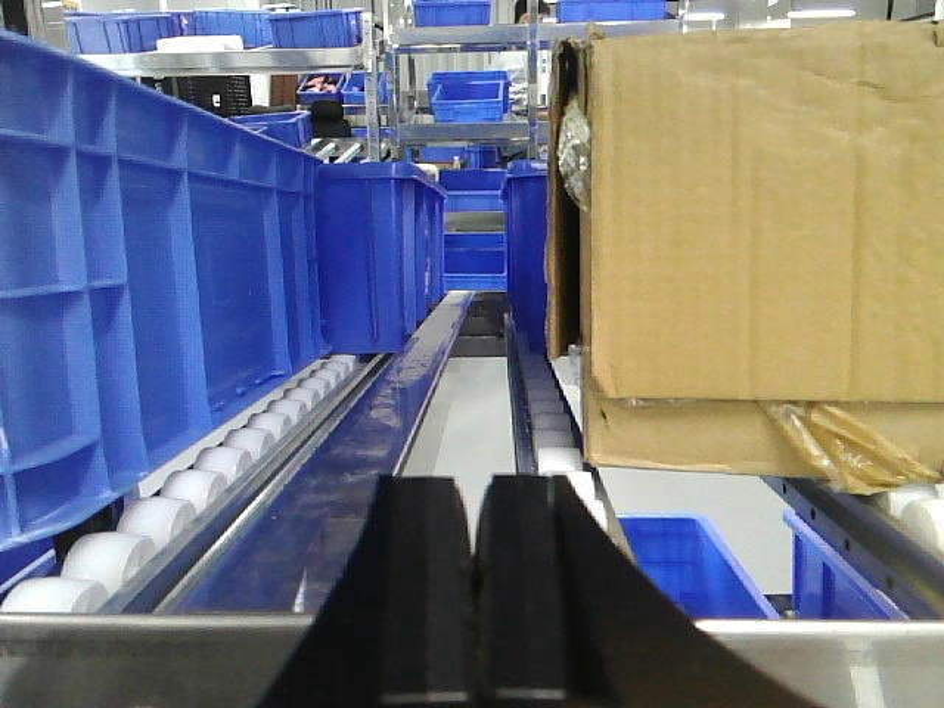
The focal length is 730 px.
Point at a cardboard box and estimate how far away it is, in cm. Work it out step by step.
Pixel: (752, 238)
Edge pixels: (745, 31), (745, 474)
Apparent size = 474 - 31 = 443 px
Actual size ≈ 19.5 cm
Distance from the camera = focal length · actual size / apparent size = 730 · 19.5 / 443 = 32.1 cm
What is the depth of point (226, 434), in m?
0.436
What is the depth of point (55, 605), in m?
0.234
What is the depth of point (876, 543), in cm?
31.3
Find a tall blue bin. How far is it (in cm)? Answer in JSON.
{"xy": [134, 282], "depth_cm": 30.5}
